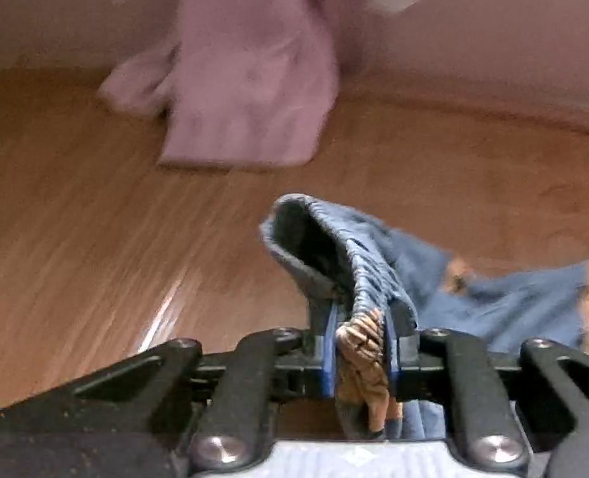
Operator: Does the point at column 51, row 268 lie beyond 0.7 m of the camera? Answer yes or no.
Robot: No.
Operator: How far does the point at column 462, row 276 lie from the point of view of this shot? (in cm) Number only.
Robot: 28.9
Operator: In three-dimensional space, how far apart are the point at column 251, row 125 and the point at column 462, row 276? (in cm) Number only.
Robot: 20.5
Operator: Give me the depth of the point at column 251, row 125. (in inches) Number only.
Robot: 14.9
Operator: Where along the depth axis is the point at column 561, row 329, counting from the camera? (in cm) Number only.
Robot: 25.3
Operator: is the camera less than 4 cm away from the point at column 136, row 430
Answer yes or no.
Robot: No.
